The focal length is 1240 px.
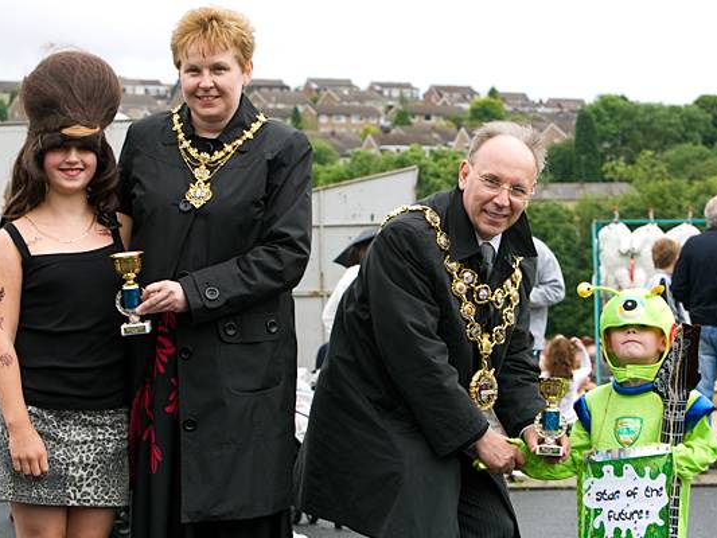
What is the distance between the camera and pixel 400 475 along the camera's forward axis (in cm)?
383

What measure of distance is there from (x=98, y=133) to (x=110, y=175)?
138mm

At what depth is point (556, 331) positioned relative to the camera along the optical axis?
202 ft

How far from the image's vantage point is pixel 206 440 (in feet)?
13.0

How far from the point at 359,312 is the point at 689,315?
5587 mm

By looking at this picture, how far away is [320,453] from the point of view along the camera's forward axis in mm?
3998

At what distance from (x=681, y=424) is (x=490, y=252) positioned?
0.84 meters

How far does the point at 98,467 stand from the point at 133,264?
66cm

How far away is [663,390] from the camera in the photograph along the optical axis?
4061 mm

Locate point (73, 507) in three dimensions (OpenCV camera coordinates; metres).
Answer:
(-0.90, 0.75, 3.90)

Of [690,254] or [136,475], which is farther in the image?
[690,254]

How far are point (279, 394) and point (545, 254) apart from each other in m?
4.67

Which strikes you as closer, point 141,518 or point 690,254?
point 141,518

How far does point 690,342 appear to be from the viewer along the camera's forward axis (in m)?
4.09

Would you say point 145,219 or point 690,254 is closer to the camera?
point 145,219

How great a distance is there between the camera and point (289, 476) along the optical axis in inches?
162

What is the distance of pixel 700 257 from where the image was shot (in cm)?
880

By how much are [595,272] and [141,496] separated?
30.5ft

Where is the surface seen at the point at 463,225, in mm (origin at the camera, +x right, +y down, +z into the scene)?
(333, -139, 3946)

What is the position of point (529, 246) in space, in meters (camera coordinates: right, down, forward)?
(0.57, -0.07, 4.14)

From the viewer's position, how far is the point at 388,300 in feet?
12.5
